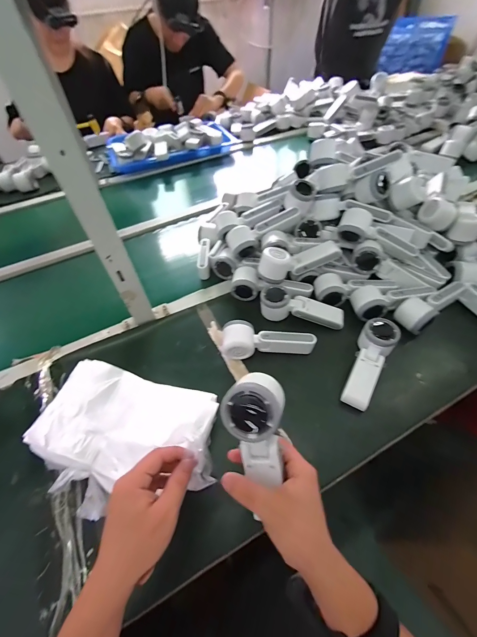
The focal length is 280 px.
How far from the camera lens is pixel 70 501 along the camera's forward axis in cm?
40.0

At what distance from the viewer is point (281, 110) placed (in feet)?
4.018

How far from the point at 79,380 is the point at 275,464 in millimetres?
329

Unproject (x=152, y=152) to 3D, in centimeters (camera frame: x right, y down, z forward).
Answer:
(-31.4, -60.7, 103.6)

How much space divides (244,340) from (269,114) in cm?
120.4

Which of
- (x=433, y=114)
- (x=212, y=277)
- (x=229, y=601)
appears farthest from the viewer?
(x=433, y=114)

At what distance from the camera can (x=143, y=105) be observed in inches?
53.60

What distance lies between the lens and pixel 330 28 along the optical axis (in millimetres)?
1402

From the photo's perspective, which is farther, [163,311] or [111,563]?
[163,311]

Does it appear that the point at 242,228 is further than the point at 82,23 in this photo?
No

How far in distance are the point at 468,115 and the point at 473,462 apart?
1.161 meters

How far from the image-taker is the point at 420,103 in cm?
120.6

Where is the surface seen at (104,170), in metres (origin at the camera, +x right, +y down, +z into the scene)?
(-0.511, -0.564, 1.086)

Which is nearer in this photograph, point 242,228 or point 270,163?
point 242,228

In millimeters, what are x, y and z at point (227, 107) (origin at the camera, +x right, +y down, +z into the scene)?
(-54, -992, 1337)

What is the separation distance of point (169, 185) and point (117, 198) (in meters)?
0.198

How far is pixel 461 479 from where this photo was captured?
2.405ft

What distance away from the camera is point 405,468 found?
0.888 meters

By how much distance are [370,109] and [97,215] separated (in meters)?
1.201

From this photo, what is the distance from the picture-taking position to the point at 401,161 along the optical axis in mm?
641

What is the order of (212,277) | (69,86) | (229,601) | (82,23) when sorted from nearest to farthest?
(229,601), (212,277), (69,86), (82,23)

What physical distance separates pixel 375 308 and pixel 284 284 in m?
0.184

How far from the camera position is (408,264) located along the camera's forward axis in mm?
610
